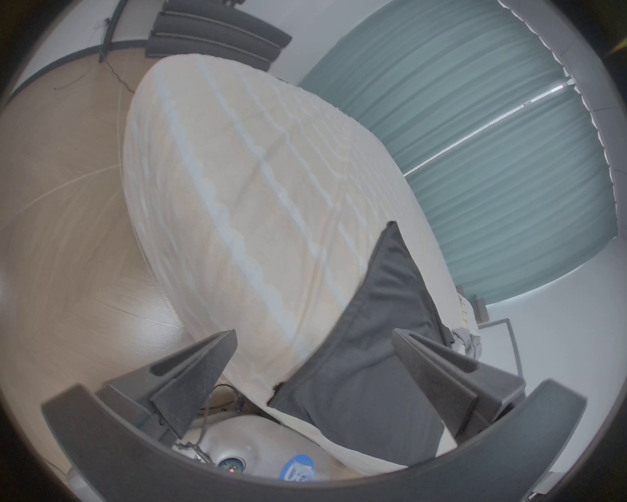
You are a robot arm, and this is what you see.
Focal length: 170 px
depth check: pixel (256, 199) vs pixel (450, 263), which is farther
Answer:
pixel (450, 263)
What distance is pixel (248, 180) from the camera at? Use cm. Just the number.
Answer:
16.1
Which is nearer in depth, pixel (392, 214) or pixel (271, 119)?
Answer:
pixel (271, 119)
So how far is pixel (271, 119) from pixel (392, 214)? Use cm. Just the number.
Answer:
39.4
